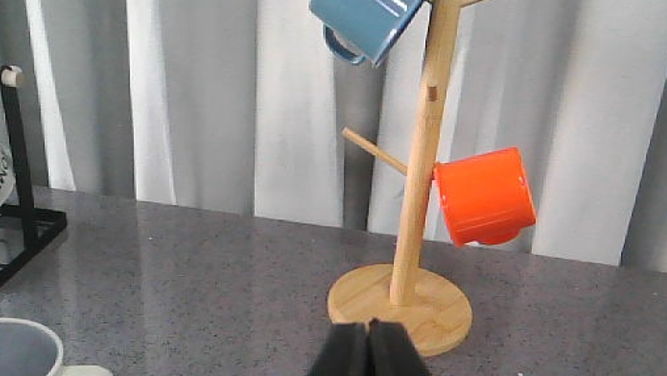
Input: Looking at the orange mug at (x=483, y=189), how wide is it?
Output: 0.067 meters
